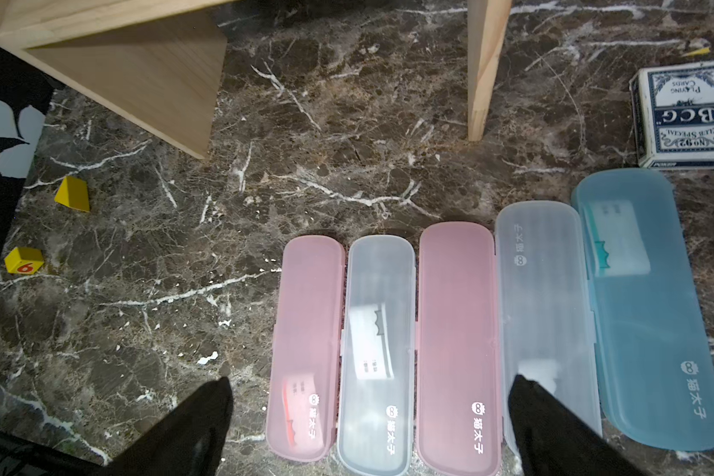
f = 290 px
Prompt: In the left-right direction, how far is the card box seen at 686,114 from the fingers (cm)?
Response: right: 29.3cm

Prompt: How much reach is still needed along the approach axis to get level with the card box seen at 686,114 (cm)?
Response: 22.2cm

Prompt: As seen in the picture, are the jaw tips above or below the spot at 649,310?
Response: below

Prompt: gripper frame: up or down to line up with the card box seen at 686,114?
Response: up

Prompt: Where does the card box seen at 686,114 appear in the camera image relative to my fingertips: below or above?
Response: above

